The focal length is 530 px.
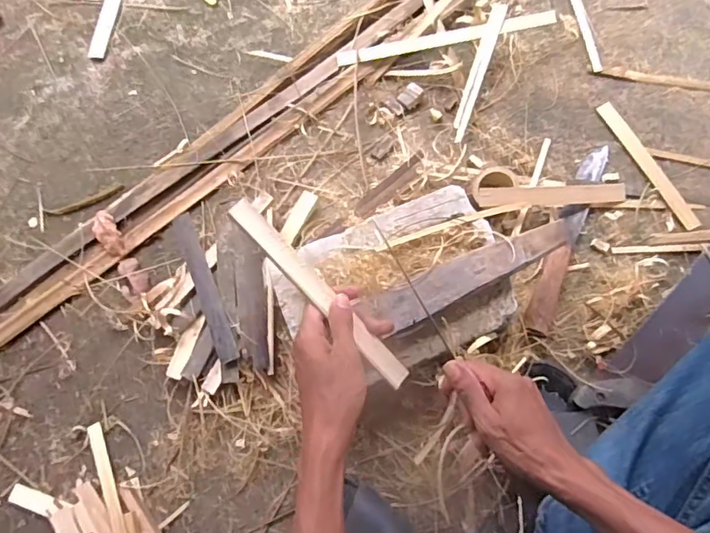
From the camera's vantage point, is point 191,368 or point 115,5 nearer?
point 191,368

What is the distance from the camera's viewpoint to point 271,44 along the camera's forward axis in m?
0.880

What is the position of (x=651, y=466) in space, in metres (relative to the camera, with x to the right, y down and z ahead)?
(0.282, 0.190, 0.497)

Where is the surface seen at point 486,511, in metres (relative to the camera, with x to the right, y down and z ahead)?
(0.167, 0.309, 0.670)

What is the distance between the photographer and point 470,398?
48.0 centimetres

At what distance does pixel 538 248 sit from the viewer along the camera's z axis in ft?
2.100

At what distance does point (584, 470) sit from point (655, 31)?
73.4 centimetres

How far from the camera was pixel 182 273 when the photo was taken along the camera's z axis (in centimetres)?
77.7

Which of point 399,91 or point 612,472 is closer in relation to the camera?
point 612,472

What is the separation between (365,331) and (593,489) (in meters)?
0.231

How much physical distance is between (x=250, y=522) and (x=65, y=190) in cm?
56.7

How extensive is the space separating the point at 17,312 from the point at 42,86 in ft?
1.248

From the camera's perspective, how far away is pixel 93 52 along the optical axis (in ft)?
2.935

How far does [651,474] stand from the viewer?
0.495 m

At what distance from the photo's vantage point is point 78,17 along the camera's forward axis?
36.13 inches

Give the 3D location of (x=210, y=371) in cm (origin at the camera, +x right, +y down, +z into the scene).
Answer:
(-19.7, 14.3, 73.6)

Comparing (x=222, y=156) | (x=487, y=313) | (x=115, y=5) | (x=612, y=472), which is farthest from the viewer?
(x=115, y=5)

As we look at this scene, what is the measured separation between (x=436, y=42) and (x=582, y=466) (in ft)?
2.137

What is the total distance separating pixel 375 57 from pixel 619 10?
41.0cm

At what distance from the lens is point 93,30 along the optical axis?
0.909 m

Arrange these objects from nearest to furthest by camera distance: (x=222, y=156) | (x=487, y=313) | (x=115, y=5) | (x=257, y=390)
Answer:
(x=487, y=313), (x=257, y=390), (x=222, y=156), (x=115, y=5)

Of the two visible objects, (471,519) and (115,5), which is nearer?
(471,519)

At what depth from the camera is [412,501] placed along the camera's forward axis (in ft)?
2.254
